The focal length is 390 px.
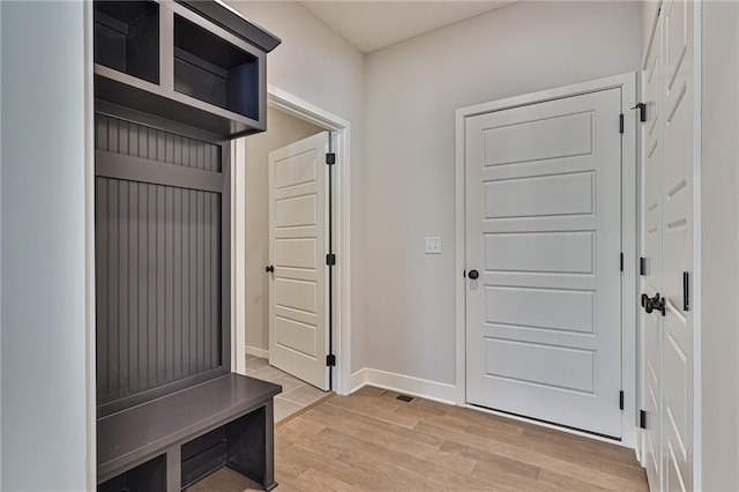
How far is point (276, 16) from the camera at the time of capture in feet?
7.52

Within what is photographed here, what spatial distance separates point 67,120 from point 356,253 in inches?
103

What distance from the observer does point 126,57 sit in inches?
60.4

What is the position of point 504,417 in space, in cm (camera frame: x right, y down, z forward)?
(87, 111, 251)

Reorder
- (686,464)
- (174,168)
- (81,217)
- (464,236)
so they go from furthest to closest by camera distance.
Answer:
(464,236) → (174,168) → (686,464) → (81,217)

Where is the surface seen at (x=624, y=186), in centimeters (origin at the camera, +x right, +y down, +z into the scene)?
(141, -33, 214)

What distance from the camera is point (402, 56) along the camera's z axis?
2943 millimetres

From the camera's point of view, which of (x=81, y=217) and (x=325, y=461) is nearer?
(x=81, y=217)

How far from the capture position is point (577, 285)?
230 centimetres

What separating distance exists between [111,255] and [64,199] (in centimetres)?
126

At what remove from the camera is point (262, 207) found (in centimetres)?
399

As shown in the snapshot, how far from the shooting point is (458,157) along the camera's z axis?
2.68 m

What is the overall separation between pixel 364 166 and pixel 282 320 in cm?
152

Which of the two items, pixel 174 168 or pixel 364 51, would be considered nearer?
pixel 174 168

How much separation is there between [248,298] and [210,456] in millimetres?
2247

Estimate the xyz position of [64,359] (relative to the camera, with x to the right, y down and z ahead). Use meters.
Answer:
(-0.36, 0.13, 0.45)

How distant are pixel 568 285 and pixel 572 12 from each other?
1631mm

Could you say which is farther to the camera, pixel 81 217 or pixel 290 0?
pixel 290 0

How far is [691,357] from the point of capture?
3.10 ft

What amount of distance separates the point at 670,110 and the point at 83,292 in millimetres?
1650

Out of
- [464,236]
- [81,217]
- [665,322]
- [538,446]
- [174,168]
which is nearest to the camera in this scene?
[81,217]

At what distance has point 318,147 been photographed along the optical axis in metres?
3.04

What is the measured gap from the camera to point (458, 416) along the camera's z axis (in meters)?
2.54
